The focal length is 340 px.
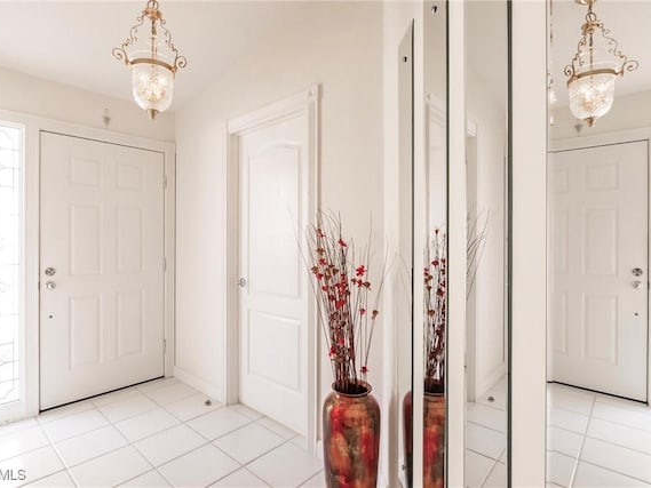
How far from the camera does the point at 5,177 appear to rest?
245 centimetres

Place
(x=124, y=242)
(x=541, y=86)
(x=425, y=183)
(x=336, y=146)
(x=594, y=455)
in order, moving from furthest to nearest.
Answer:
(x=124, y=242) > (x=336, y=146) > (x=425, y=183) > (x=541, y=86) > (x=594, y=455)

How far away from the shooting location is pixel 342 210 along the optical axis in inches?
74.3

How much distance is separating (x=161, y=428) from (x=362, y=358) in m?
1.59

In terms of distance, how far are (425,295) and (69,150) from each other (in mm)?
3029

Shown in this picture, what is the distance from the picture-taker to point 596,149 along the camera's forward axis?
1.86 ft

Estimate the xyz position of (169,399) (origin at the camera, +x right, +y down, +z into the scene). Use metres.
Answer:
(-1.30, 1.30, 2.77)

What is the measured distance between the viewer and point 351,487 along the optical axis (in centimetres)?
144

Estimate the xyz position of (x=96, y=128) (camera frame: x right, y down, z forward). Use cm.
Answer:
(-197, -99, 283)

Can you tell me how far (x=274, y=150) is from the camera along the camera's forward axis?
2.37 metres

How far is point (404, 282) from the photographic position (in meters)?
1.42

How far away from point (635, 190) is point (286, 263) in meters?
1.93

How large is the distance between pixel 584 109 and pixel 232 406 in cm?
279

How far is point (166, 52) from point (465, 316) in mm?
2624

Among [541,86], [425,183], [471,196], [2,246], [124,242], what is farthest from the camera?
[124,242]

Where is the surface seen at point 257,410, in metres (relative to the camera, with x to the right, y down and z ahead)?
(-0.51, 1.25, 2.52)

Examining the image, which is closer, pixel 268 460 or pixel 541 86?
pixel 541 86

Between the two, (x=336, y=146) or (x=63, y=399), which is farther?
(x=63, y=399)

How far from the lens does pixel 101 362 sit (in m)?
2.84

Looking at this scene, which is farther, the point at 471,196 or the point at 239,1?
the point at 239,1

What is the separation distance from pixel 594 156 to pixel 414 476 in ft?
4.00

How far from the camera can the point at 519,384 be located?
2.35ft

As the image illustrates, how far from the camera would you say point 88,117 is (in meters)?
2.81
